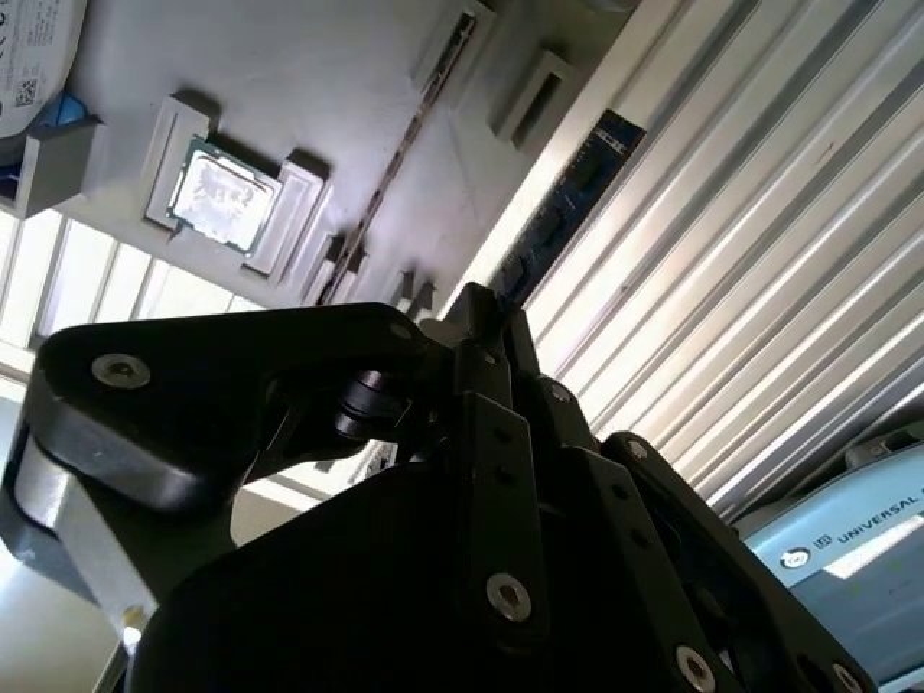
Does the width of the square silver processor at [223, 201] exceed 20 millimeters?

Yes

